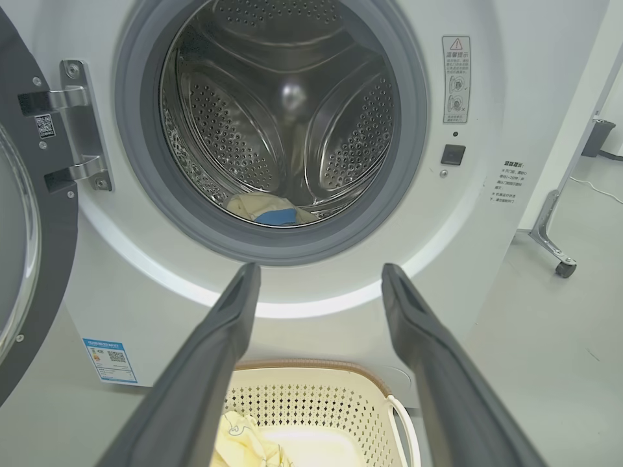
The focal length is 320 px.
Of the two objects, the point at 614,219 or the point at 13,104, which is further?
the point at 614,219

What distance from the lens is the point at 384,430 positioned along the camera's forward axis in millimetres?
449

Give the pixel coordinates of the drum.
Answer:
(281, 116)

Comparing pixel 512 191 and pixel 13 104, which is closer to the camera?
pixel 13 104

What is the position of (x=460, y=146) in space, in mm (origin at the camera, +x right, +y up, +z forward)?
(165, 96, 344)

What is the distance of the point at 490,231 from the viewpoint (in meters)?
0.38

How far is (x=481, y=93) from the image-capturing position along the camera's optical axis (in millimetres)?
313

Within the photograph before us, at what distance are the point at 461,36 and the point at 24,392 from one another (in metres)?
0.85

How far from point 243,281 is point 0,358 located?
26.0 centimetres

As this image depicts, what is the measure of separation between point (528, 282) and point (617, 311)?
9.86 inches

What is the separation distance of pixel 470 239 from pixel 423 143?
0.13 m

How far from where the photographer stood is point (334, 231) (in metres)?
0.41

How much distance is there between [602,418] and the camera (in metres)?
0.60

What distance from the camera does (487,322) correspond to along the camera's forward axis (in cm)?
82.1

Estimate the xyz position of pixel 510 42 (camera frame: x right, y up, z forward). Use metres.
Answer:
(0.184, 0.177, 0.278)

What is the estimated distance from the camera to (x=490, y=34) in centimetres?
28.2

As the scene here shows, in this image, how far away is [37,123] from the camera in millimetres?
283

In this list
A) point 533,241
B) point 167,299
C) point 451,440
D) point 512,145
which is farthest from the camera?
point 533,241
